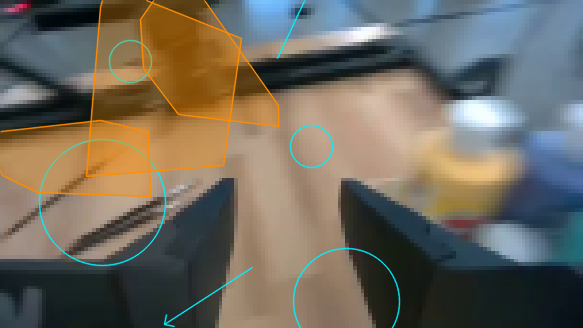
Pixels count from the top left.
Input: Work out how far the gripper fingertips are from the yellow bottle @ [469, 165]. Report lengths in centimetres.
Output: 12.5 cm from the fingertips.
